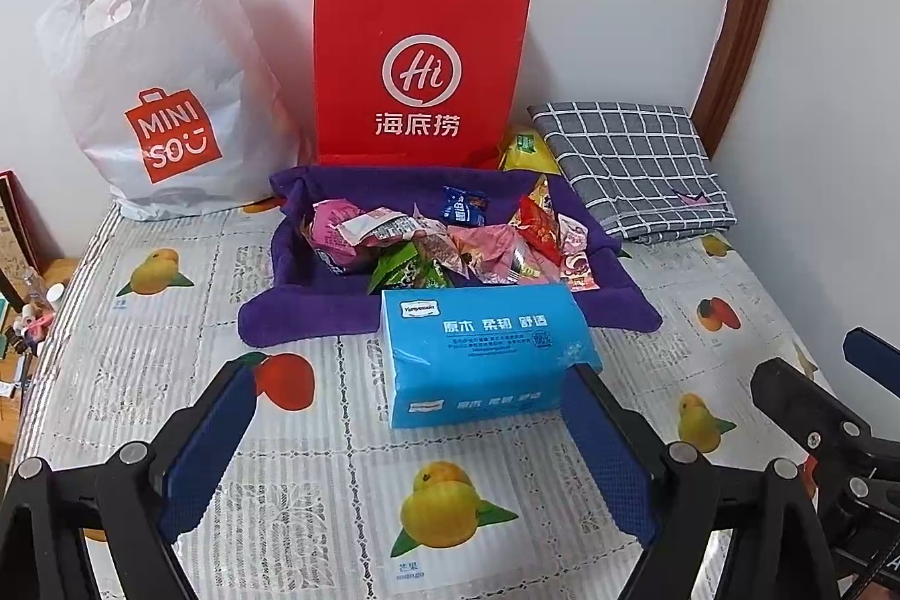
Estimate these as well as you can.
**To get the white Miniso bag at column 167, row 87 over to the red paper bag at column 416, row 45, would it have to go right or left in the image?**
right

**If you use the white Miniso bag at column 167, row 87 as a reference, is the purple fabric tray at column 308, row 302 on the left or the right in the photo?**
right

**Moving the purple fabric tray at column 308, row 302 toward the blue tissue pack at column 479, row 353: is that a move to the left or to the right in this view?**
right

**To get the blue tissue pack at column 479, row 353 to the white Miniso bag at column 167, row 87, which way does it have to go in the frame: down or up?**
up

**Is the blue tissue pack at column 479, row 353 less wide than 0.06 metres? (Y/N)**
N

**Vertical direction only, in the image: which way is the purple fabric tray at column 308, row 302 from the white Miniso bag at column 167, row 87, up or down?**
down

